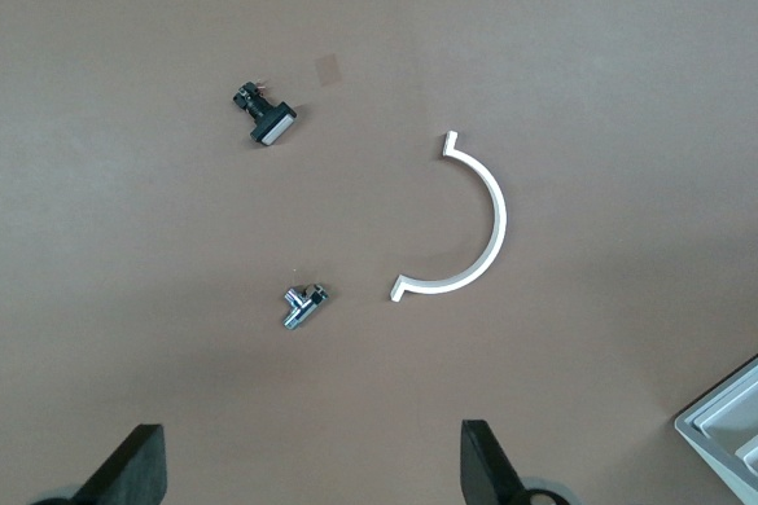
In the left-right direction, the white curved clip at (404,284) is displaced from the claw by 7 centimeters to the right.
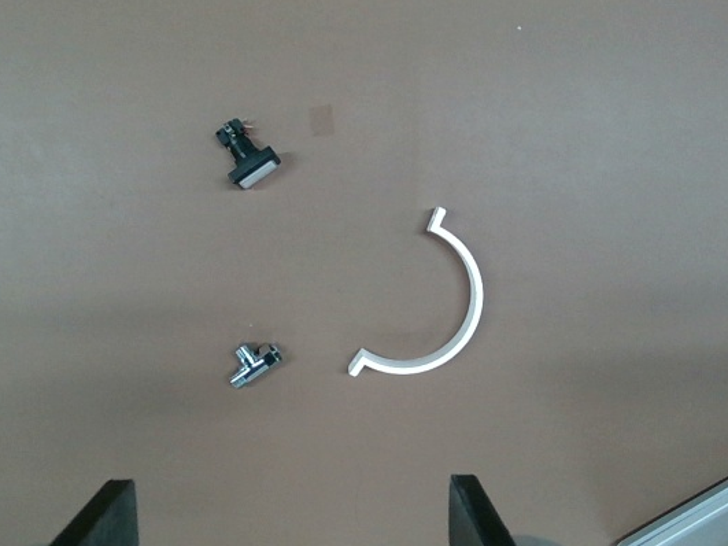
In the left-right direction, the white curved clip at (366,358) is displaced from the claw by 5 centimeters to the right.
